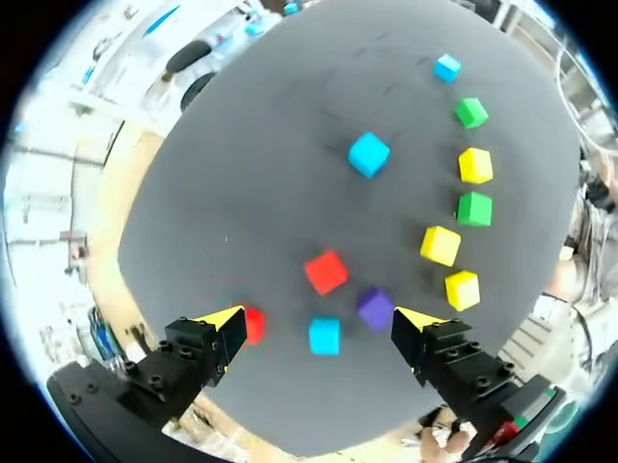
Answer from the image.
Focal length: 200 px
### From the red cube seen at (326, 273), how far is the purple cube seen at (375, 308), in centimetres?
5.9

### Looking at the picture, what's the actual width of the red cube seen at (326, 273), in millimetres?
37

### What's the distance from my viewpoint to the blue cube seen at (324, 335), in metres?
0.178

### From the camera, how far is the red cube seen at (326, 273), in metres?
0.193

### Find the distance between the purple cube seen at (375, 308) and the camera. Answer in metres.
0.183

